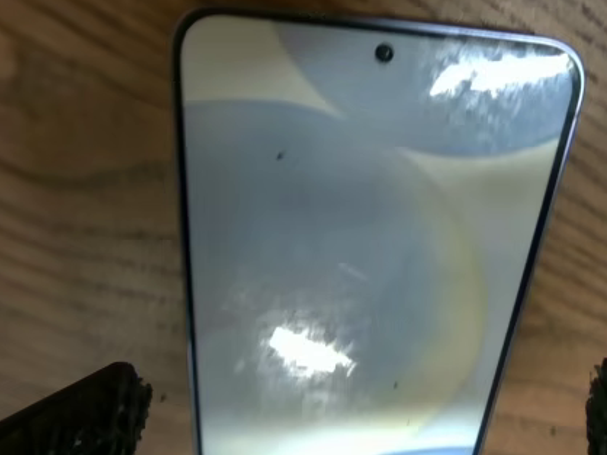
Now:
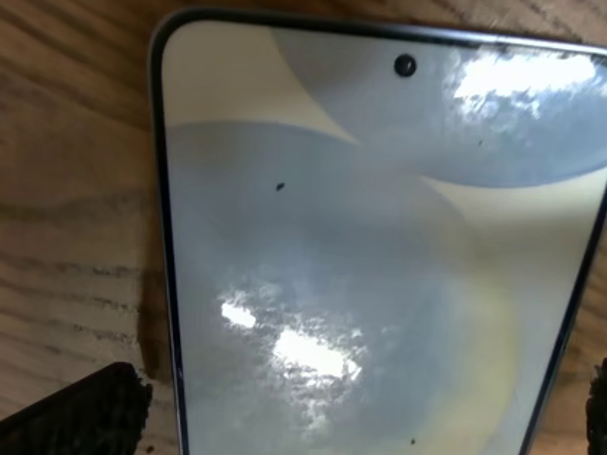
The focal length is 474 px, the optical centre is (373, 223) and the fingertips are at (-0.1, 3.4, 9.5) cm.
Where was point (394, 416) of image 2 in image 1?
[379, 363]
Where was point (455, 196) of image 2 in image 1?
[427, 166]
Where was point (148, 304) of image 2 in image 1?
[165, 264]
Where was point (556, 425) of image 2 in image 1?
[524, 374]
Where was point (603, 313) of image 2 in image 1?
[560, 272]
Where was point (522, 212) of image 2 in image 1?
[484, 180]
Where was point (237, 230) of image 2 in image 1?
[244, 197]
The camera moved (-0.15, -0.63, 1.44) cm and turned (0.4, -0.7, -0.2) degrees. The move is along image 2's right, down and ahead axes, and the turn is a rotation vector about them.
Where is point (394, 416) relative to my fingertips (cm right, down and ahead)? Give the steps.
In image 1: (379, 363)
Lens distortion: small
Without the rotation = (379, 363) rotated by (-0.4, 0.7, 0.2) degrees = (384, 367)
Shift in y = 367 - 416 = -49 px
Pixels from centre = 367 - 223 = 144 px
Depth = (focal length × move down - pixels from centre × move ahead) / shift = (474 × (-0.63) - 144 × 1.44) / (-49) = (-298.62 - 207.36) / (-49) = -505.98 / (-49) = 10.3 cm
Right of the camera = (x - centre x) × depth / focal length = (394 - 373) × 10.3 / 474 = 0.5 cm
Down from the camera = (y - centre y) × depth / focal length = (416 - 223) × 10.3 / 474 = 4.2 cm
Offset = (right, down, depth) - fingertips = (0.5, 4.2, 10.3) - (-0.1, 3.4, 9.5) = (0.6, 0.8, 0.8) cm
Between the fingers? maybe
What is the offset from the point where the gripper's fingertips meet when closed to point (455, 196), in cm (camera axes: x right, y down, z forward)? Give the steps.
In image 1: (427, 166)
Lens distortion: small
Without the rotation = (427, 166) rotated by (-0.4, 0.7, 0.2) degrees = (433, 169)
Shift in y = 169 - 196 = -27 px
Pixels from centre = 169 - 223 = -54 px
Depth = (focal length × move down - pixels from centre × move ahead) / shift = (474 × (-0.63) - (-54) × 1.44) / (-27) = (-298.62 - (-77.76)) / (-27) = -220.86 / (-27) = 8.2 cm
Right of the camera = (x - centre x) × depth / focal length = (455 - 373) × 8.2 / 474 = 1.4 cm
Down from the camera = (y - centre y) × depth / focal length = (196 - 223) × 8.2 / 474 = -0.5 cm
Offset = (right, down, depth) - fingertips = (1.4, -0.5, 8.2) - (-0.1, 3.4, 9.5) = (1.5, -3.9, -1.3) cm
Between the fingers? no
